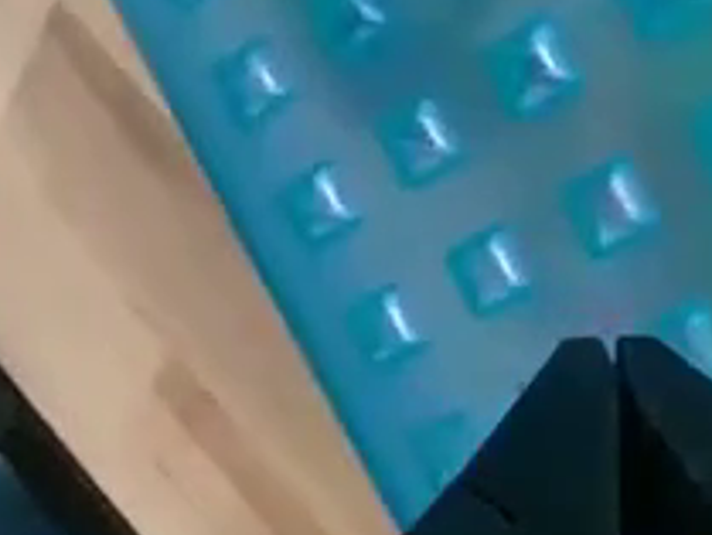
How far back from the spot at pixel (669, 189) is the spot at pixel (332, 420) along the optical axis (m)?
0.12 m
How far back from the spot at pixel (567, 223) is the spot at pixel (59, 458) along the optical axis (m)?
0.17 m
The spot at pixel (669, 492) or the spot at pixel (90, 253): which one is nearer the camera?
the spot at pixel (669, 492)
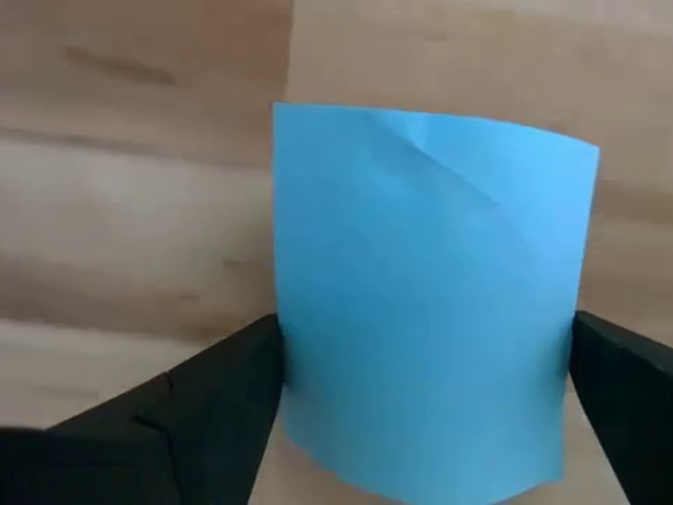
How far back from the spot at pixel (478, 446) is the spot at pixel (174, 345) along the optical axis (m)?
0.03 m
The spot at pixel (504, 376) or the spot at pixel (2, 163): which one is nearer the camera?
the spot at pixel (504, 376)
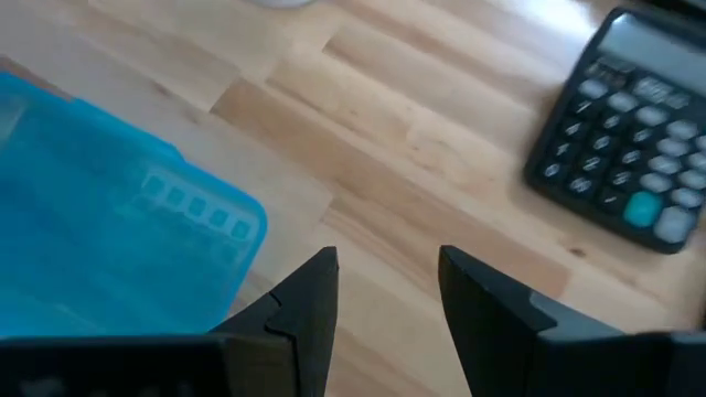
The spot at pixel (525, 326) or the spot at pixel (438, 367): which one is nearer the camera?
the spot at pixel (525, 326)
